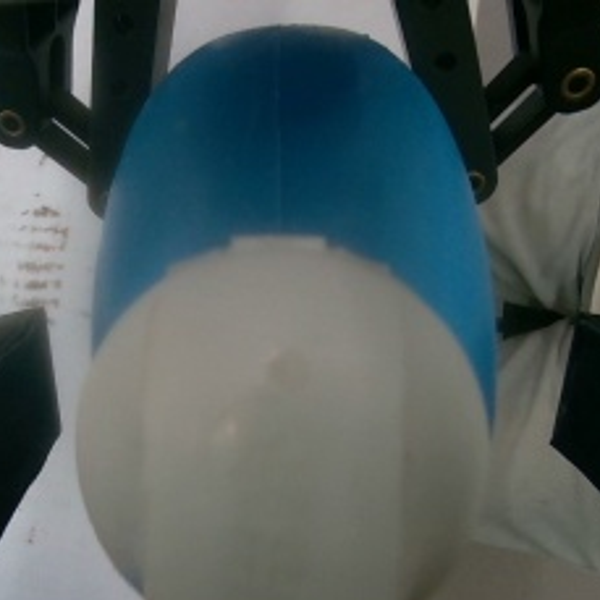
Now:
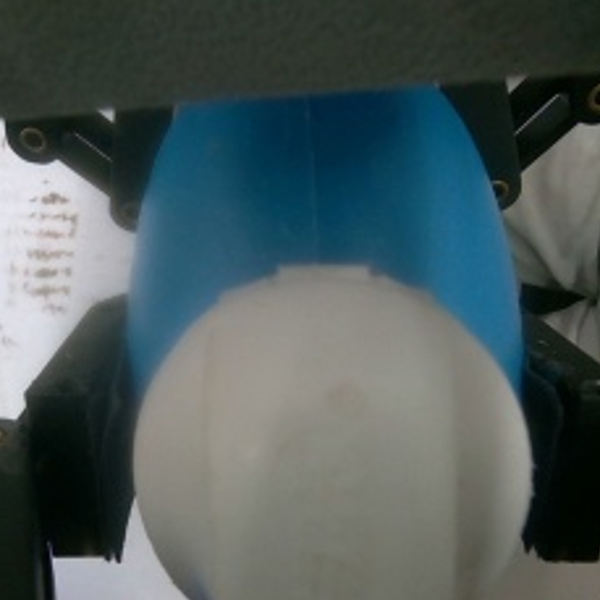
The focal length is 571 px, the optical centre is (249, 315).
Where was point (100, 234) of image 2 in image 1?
[91, 247]
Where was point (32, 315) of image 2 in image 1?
hidden
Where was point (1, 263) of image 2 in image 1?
out of view
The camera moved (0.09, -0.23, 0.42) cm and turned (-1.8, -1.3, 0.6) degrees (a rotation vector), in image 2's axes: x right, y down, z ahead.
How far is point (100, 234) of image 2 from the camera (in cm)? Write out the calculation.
In image 1: (91, 247)
Lens distortion: small
Corrected for the turn = (91, 247) rotated by (1.8, 1.3, -0.6) degrees = (103, 231)
Disparity in x = 103 - 100 = 3 px, too small to triangulate
Depth by eye: about 34.3 cm
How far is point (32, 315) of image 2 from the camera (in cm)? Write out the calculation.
In image 1: hidden, so can't triangulate
Depth by eye: about 35.0 cm
